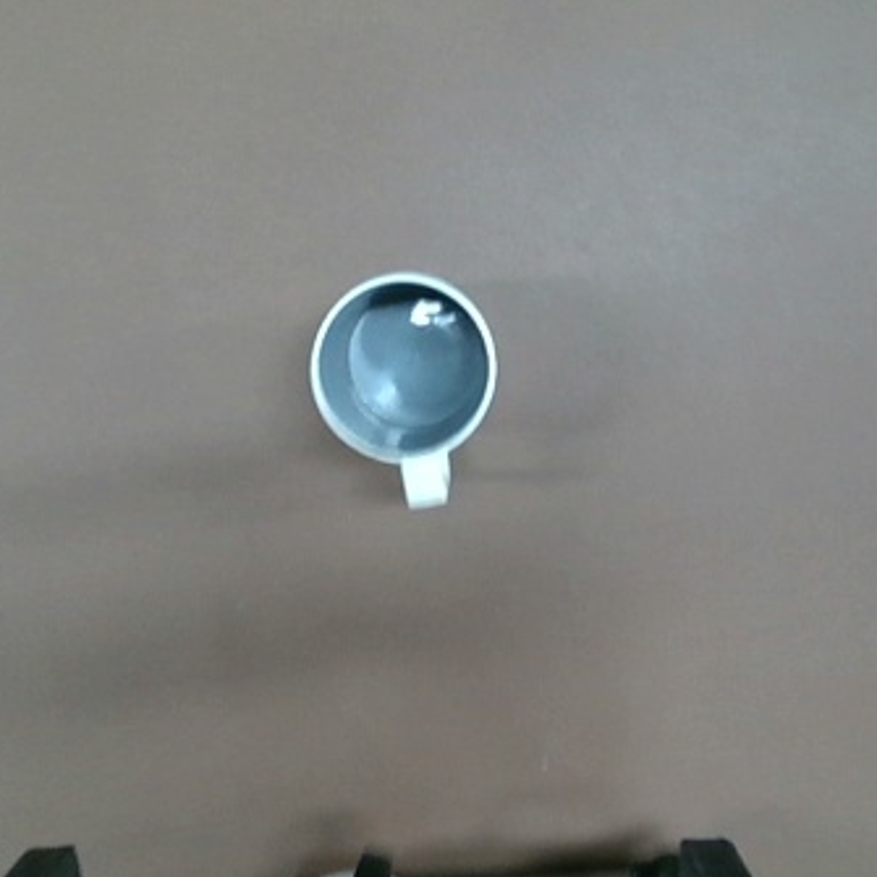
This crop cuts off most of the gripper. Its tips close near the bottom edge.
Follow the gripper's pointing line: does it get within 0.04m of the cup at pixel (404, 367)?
No
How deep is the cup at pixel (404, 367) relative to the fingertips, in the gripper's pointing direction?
About 15.4in
